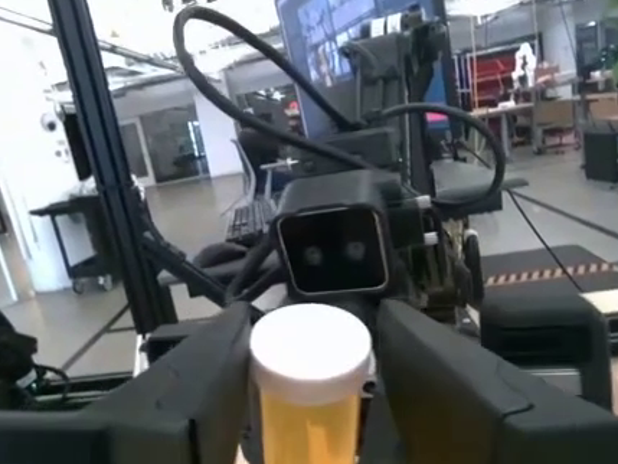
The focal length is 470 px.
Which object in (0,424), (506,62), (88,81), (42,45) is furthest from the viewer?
(506,62)

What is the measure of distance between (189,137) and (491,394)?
460.6 cm

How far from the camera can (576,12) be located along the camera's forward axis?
15.611 ft

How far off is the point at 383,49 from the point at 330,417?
37.3 cm

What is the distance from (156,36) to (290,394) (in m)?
4.76

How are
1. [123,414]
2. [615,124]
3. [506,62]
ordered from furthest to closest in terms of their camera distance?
1. [506,62]
2. [615,124]
3. [123,414]

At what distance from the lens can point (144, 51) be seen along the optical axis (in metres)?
4.27

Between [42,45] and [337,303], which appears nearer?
[337,303]

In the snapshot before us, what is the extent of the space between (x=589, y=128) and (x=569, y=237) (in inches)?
66.66

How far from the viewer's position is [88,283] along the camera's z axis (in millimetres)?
3758

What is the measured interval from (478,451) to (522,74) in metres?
5.51

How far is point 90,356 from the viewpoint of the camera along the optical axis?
2.65m

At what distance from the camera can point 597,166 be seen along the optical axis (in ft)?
14.75

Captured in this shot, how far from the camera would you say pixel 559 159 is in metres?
5.43

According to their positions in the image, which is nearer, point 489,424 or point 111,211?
point 489,424

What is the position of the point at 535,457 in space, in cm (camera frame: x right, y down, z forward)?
(2.5, 2.5, 5.3)

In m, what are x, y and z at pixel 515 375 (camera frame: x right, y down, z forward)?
(0.031, 0.021, 0.071)

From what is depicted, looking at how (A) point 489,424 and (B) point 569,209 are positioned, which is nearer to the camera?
(A) point 489,424

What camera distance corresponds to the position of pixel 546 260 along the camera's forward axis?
3.01 metres

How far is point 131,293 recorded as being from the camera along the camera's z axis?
561 millimetres

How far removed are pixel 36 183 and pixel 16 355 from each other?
11.750ft

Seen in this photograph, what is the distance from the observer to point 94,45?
20.00 inches

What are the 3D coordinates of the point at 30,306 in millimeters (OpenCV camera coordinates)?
(-2278, 607, 3606)
